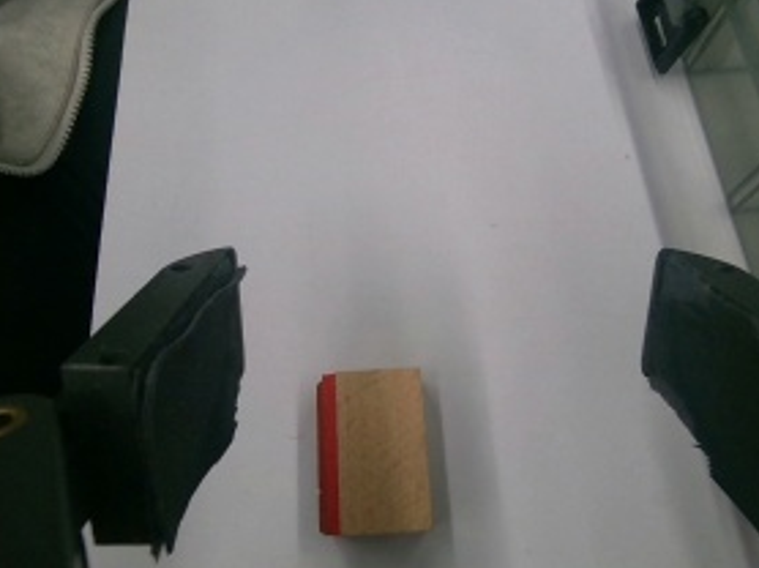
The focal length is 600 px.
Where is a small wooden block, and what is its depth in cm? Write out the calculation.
Pixel: (372, 451)
Endpoints: (369, 370), (377, 533)
Apparent size = √((377 - 369)² + (533 - 370)²) = 163 px
Real size ≈ 3.5 cm
Depth = focal length × real size / apparent size = 600 × 3.5 / 163 = 12.9 cm
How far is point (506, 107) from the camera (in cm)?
18.4
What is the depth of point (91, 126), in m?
0.28
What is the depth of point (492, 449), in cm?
14.7
